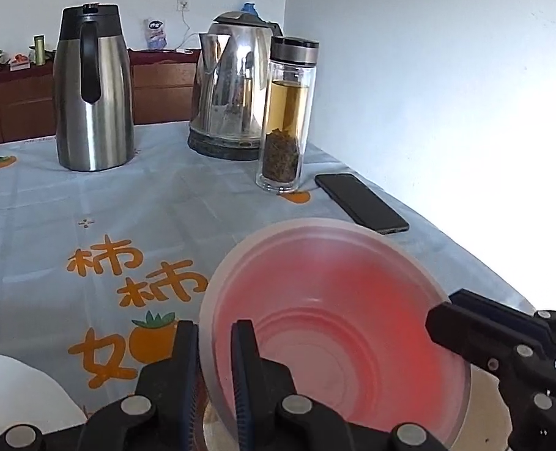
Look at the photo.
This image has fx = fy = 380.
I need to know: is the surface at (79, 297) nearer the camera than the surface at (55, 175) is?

Yes

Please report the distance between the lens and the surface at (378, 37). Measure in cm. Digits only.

184.7

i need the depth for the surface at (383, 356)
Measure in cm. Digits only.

17.1

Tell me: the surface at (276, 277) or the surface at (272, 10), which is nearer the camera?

surface at (276, 277)

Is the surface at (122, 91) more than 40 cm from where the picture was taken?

Yes

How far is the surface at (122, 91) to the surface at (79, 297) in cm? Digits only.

34.2

